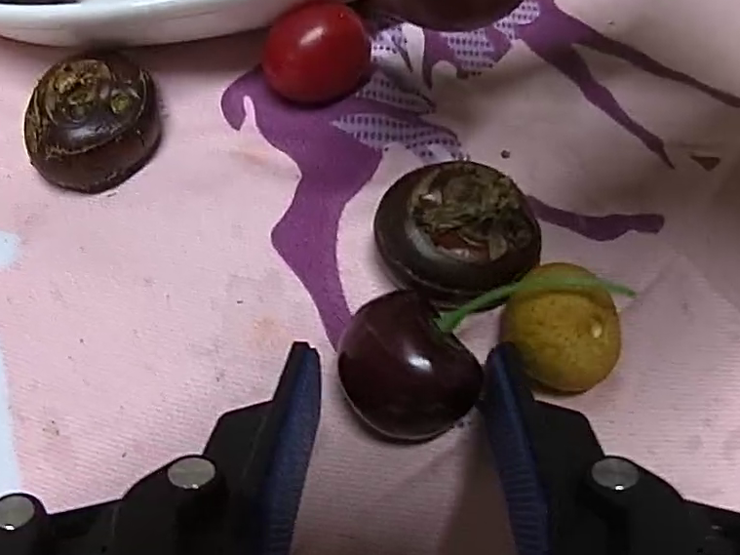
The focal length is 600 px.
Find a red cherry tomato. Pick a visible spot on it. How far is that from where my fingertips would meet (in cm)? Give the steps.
Where the fingertips would meet: pixel (399, 371), depth ~ 13.1 cm
Red cherry tomato: pixel (318, 49), depth ~ 16.0 cm
Forward = object depth - fingertip depth = 16.0 - 13.1 = 2.9 cm
Right of the fingertips ~ -2.2 cm
Down from the fingertips ~ -8.0 cm
Straight-line distance = sqrt(forward**2 + right**2 + down**2) = sqrt(2.9**2 + (-2.2)**2 + (-8.0)**2) = 8.8 cm
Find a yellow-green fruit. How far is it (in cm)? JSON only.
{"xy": [559, 329], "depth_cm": 11.5}
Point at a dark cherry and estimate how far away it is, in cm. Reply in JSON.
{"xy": [404, 376], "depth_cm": 10.8}
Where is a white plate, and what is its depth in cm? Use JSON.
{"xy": [136, 20], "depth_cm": 14.5}
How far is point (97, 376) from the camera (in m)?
0.122
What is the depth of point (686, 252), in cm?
14.9
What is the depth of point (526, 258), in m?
0.134
